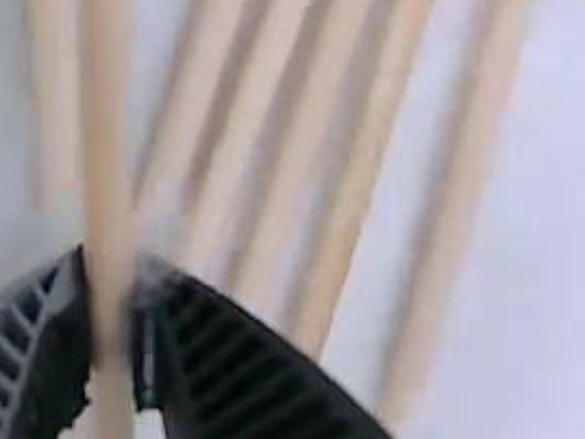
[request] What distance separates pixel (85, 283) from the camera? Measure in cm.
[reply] The camera is 12.8 centimetres from pixel (85, 283).
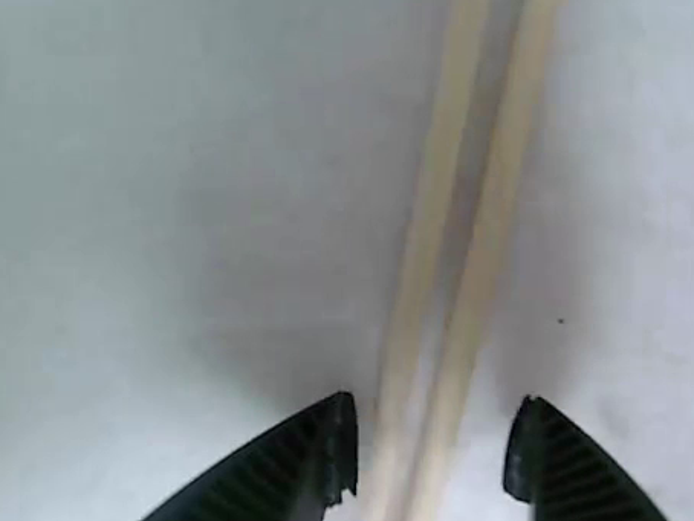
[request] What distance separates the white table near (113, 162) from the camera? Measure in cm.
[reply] The camera is 12.0 centimetres from the white table near (113, 162).
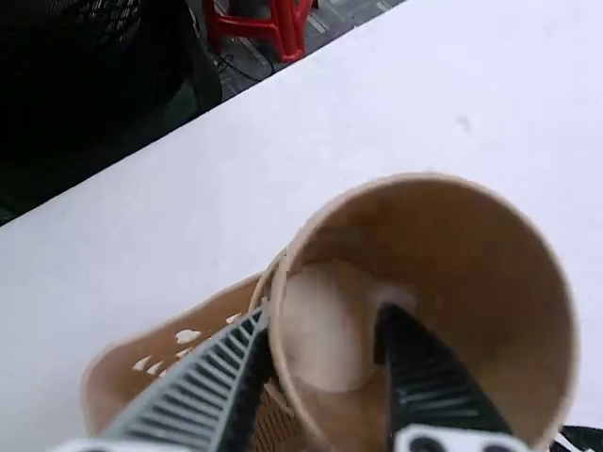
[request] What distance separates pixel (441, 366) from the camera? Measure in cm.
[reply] The camera is 9.7 centimetres from pixel (441, 366).
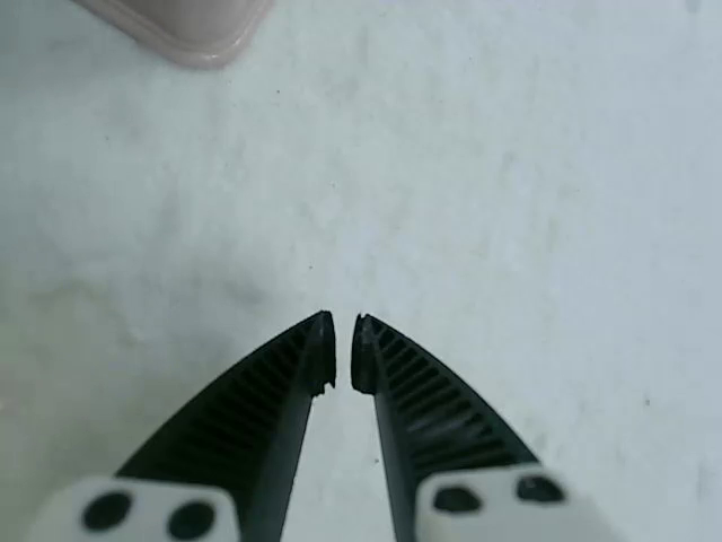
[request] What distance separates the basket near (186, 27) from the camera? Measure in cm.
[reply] The camera is 17.9 centimetres from the basket near (186, 27).
